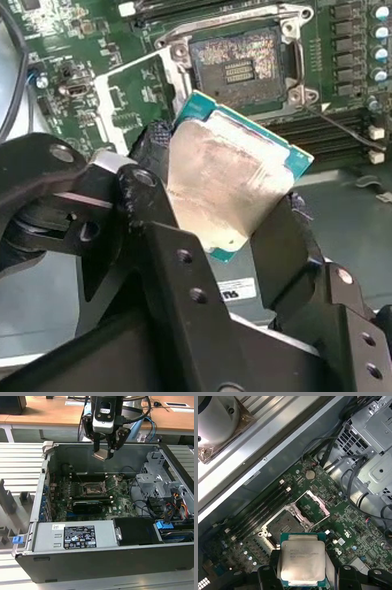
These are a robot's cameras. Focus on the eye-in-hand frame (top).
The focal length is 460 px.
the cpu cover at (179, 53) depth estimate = 11.7 inches
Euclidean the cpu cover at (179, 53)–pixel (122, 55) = 1.6 inches
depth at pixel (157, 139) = 5.4 inches
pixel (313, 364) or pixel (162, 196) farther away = pixel (162, 196)
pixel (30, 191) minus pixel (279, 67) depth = -8.5 inches
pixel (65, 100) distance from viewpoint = 12.8 inches
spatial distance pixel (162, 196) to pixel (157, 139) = 1.2 inches
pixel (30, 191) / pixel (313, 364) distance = 2.5 inches
